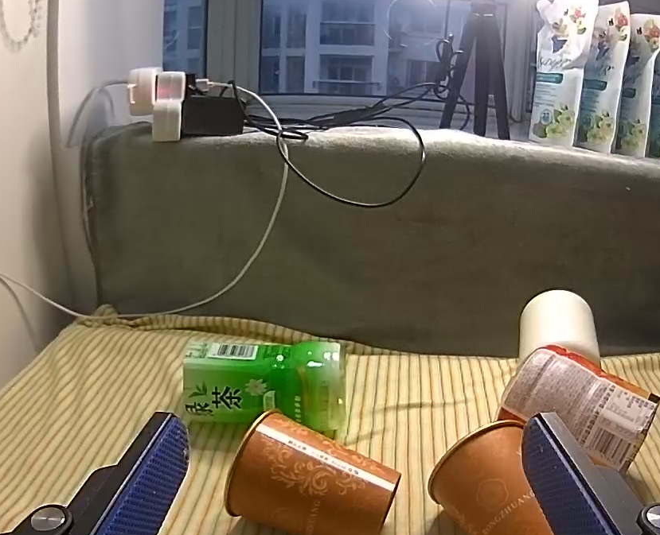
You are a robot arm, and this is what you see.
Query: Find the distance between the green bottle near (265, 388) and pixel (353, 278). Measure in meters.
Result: Around 0.190 m.
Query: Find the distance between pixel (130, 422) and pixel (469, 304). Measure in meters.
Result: Around 0.343 m.
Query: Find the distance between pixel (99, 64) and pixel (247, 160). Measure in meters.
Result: Around 0.287 m.
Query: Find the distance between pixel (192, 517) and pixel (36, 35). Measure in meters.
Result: Around 0.499 m.
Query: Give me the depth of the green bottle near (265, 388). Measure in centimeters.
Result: Around 33.0 cm.
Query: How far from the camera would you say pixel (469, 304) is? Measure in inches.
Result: Around 19.4 in.
